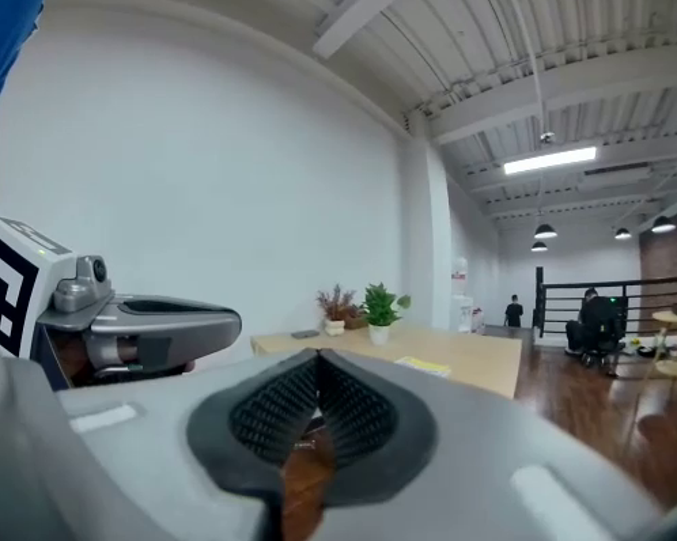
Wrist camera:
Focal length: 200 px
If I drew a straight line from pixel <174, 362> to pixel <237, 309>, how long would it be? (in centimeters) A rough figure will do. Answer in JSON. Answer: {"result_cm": 93}
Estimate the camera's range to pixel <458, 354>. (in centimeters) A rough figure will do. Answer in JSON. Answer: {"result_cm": 83}
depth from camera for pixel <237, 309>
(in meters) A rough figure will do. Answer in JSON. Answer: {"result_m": 0.94}
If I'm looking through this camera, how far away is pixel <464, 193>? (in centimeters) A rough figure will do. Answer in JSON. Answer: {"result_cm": 328}
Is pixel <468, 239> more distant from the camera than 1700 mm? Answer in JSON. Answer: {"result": true}
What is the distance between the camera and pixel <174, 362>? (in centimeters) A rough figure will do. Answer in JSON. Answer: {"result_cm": 11}
